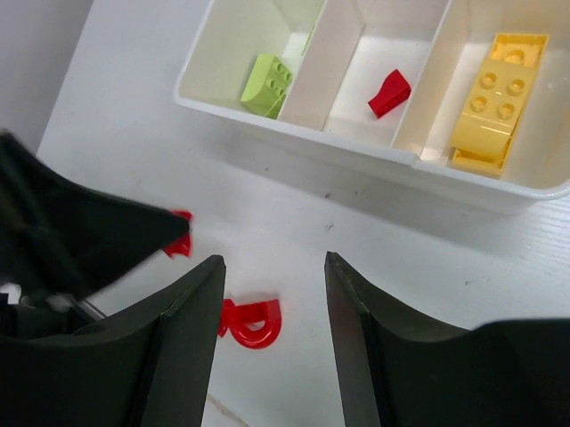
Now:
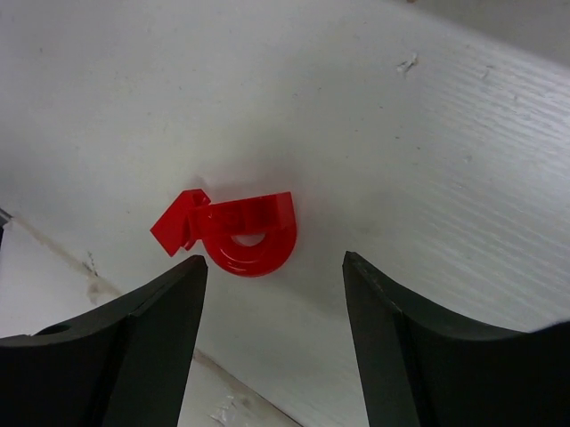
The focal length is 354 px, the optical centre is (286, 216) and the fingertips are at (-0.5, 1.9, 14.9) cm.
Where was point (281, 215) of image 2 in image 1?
[273, 312]
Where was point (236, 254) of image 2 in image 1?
[247, 335]
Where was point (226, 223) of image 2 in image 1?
[242, 316]
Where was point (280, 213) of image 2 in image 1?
[272, 310]
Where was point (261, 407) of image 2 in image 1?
out of view
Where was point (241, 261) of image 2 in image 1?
[250, 339]
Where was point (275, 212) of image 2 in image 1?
[267, 309]
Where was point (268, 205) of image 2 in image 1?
[263, 305]
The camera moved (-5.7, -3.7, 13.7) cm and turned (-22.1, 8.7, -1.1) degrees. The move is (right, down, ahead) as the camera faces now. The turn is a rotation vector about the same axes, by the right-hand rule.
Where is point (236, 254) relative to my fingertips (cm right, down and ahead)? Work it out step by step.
Match in image 1: (247, 335)
Lens distortion: small
Without the rotation = (247, 335) rotated by (22.1, -8.7, 1.1) degrees = (193, 194)
Parallax in y = 194 − 254 = -60 px
Pixels from centre = 194 − 216 = -22 px
Depth = (focal length × move down − pixels from centre × move ahead) / parallax = (354 × (-3.7) − (-22) × 13.7) / (-60) = (-1309.8 − (-301.4)) / (-60) = -1008.4 / (-60) = 16.8 cm
Right of the camera = (x − centre x) × depth / focal length = (236 − 286) × 16.8 / 354 = -2.4 cm
Down from the camera = (y − centre y) × depth / focal length = (254 − 216) × 16.8 / 354 = 1.8 cm
From the fingertips = (right, down, depth) − fingertips = (-2.4, 1.8, 16.8) − (-0.5, 1.9, 14.9) = (-1.9, -0.1, 1.9) cm
Between the fingers? maybe
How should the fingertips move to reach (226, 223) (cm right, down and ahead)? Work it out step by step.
Match in image 1: (242, 316)
Lens distortion: small
Without the rotation = (242, 316) rotated by (22.1, -8.7, 1.1) degrees = (187, 176)
Parallax in y = 176 − 223 = -47 px
Pixels from centre = 176 − 216 = -40 px
Depth = (focal length × move down − pixels from centre × move ahead) / parallax = (354 × (-3.7) − (-40) × 13.7) / (-47) = (-1309.8 − (-548)) / (-47) = -761.8 / (-47) = 16.2 cm
Right of the camera = (x − centre x) × depth / focal length = (226 − 286) × 16.2 / 354 = -2.7 cm
Down from the camera = (y − centre y) × depth / focal length = (223 − 216) × 16.2 / 354 = 0.3 cm
From the fingertips = (right, down, depth) − fingertips = (-2.7, 0.3, 16.2) − (-0.5, 1.9, 14.9) = (-2.2, -1.6, 1.3) cm
Between the fingers? no
